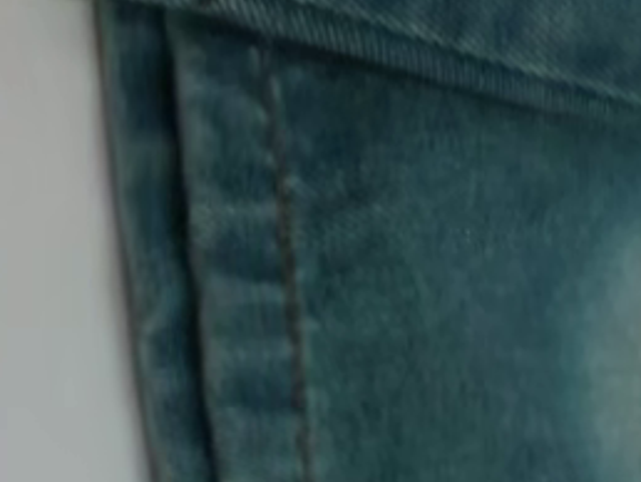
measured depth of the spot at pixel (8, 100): 19 cm
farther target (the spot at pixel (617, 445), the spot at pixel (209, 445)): The spot at pixel (617, 445)
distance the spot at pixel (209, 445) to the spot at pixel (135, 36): 5 cm
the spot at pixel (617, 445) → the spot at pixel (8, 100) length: 12 cm
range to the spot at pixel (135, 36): 20 cm
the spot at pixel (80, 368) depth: 19 cm
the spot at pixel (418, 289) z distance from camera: 22 cm
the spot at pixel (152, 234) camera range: 20 cm
